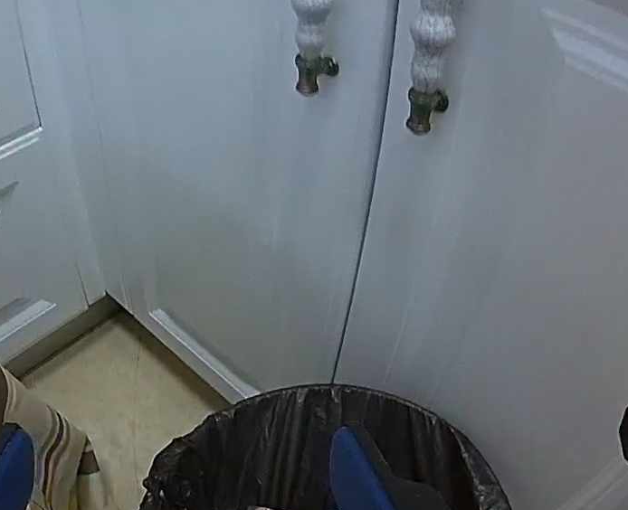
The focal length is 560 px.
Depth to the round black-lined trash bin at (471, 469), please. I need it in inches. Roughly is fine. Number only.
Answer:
16
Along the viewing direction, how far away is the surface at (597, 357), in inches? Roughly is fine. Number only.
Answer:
13
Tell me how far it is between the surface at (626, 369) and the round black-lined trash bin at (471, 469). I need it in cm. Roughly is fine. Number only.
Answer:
15
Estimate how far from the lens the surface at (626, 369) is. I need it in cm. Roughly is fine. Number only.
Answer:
31
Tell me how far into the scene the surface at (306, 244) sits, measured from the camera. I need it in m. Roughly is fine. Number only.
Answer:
0.45
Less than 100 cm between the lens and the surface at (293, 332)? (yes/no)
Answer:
yes
